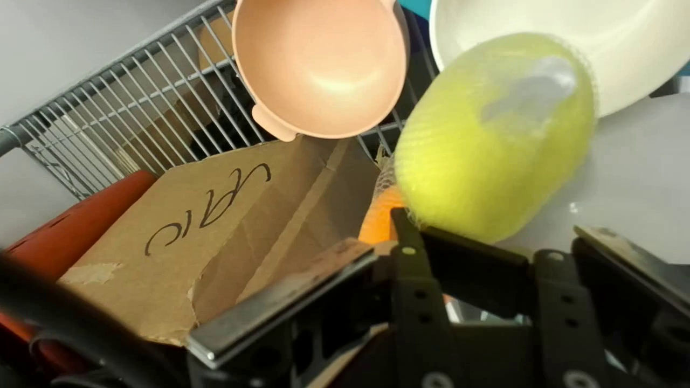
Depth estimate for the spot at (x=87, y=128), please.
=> Approx. 62.4 centimeters
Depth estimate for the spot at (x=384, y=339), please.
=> Approx. 9.2 centimeters
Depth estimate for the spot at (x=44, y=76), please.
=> Approx. 60.2 centimeters
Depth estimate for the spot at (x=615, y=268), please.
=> Approx. 10.9 centimeters
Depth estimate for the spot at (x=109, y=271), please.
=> Approx. 32.5 centimeters
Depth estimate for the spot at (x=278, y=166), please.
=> Approx. 31.8 centimeters
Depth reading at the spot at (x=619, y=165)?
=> Approx. 22.8 centimeters
